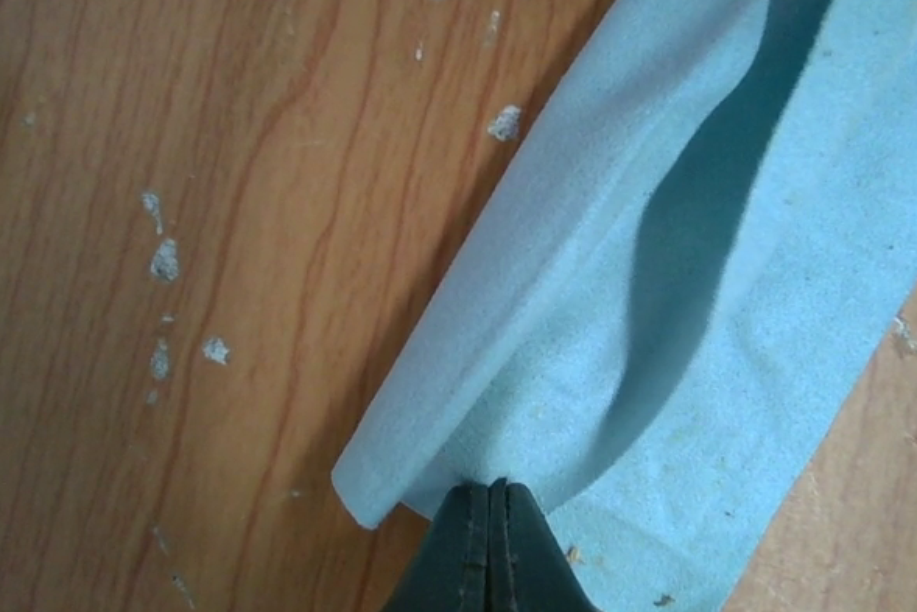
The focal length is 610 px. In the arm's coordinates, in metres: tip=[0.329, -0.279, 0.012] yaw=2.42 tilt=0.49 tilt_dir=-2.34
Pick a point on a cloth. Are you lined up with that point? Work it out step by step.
Cloth: at (716, 285)
Spot straight below the gripper: (486, 525)
Offset right in the image ≈ 0.035 m
Offset up in the image ≈ 0.037 m
Image right, in the arm's axes = (cos(yaw), sin(yaw)) = (cos(2.42), sin(2.42)) = (-0.751, 0.661)
Image up, in the arm's axes = (-sin(yaw), cos(yaw)) = (-0.661, -0.751)
Move = offset right × image right + offset up × image up = 0.035 × (-0.751, 0.661) + 0.037 × (-0.661, -0.751) = (-0.051, -0.005) m
New position = tip + move = (0.329, -0.279) + (-0.051, -0.005) = (0.278, -0.284) m
Length of the move = √((-0.051)² + (-0.005)²) = 0.051 m
Lined up (within 0.02 m)? 0.051 ≥ 0.02, so no
